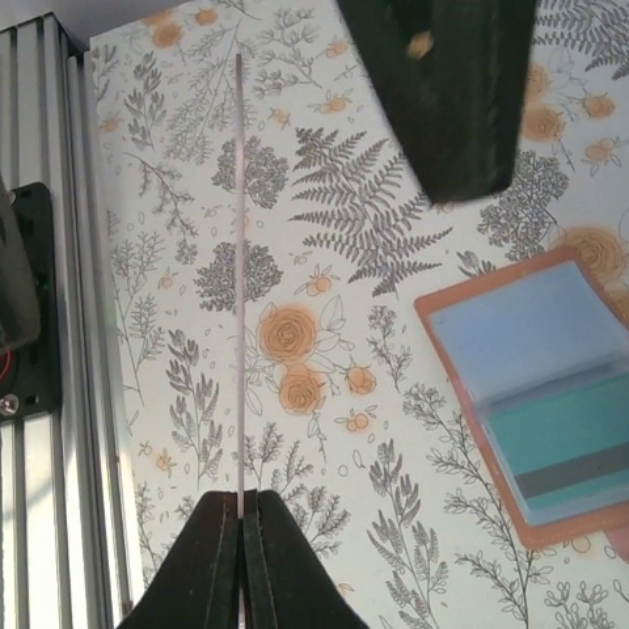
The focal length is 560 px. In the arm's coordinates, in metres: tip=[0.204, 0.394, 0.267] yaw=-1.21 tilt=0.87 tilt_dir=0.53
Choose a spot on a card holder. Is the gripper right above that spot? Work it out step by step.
Card holder: pixel (595, 464)
Where the gripper would land: (342, 551)
Gap right in the picture ≈ 0.139 m
Gap up in the picture ≈ 0.042 m
Picture right, in the arm's axes = (cos(yaw), sin(yaw)) = (cos(-1.21), sin(-1.21)) = (0.353, -0.936)
Picture up, in the arm's axes = (-sin(yaw), cos(yaw)) = (0.936, 0.353)
Move = gap right × picture right + gap up × picture up = 0.139 × (0.353, -0.936) + 0.042 × (0.936, 0.353) = (0.088, -0.115) m
Target = tip + move = (0.204, 0.394) + (0.088, -0.115) = (0.292, 0.279) m
Distance to move = √(0.088² + (-0.115)²) = 0.145 m
Lined up (within 0.02 m)? 0.145 ≥ 0.02, so no
